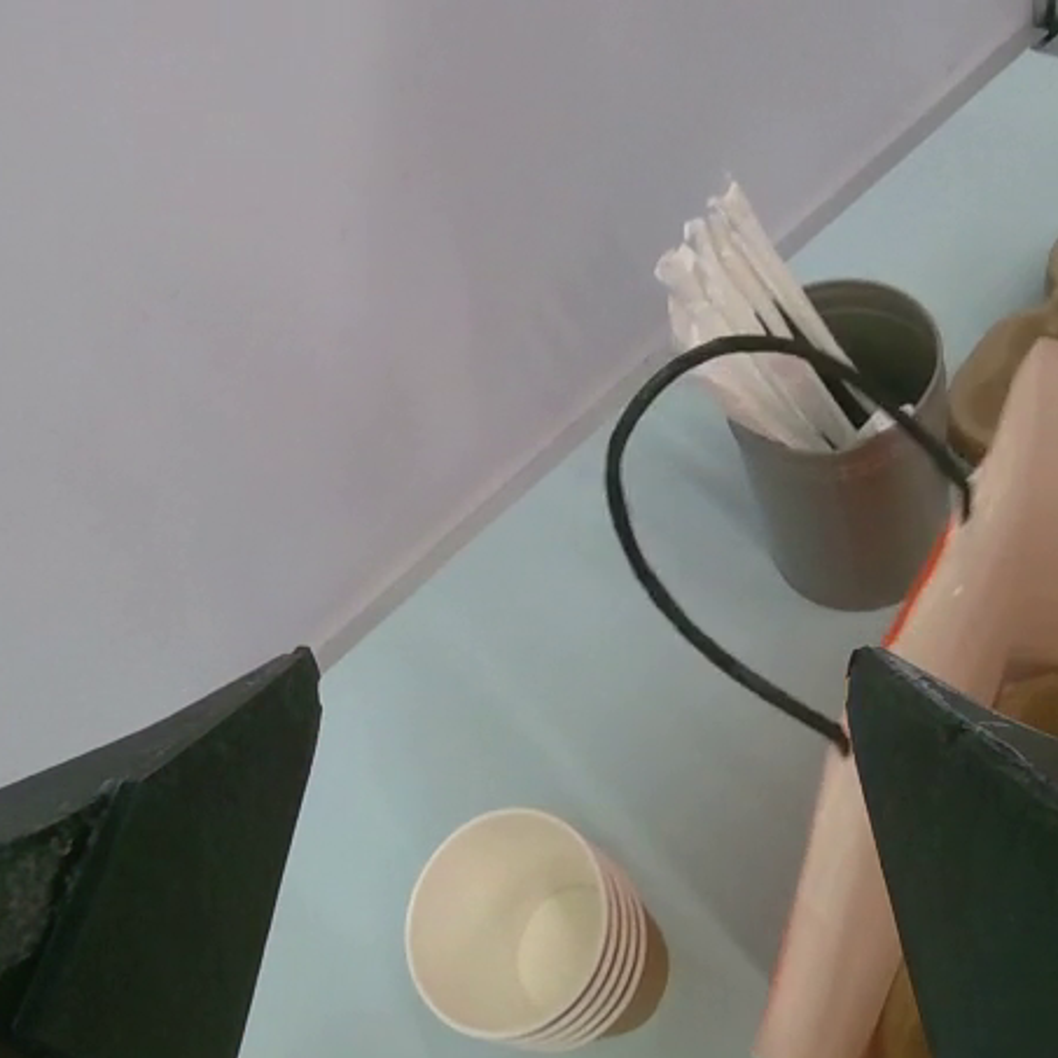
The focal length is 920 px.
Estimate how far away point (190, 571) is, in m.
0.565
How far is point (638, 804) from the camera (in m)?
0.513
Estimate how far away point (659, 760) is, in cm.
52.2
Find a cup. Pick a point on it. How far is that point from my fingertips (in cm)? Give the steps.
Where the fingertips would meet: at (578, 676), depth ≈ 14.9 cm
Cup: at (538, 951), depth ≈ 44.1 cm
Forward = object depth - fingertip depth = 44.1 - 14.9 = 29.2 cm
Right of the fingertips ≈ -2.3 cm
Down from the fingertips ≈ 16.9 cm
Total distance = √(forward² + right² + down²) = √(29.2² + (-2.3)² + 16.9²) = 33.8 cm
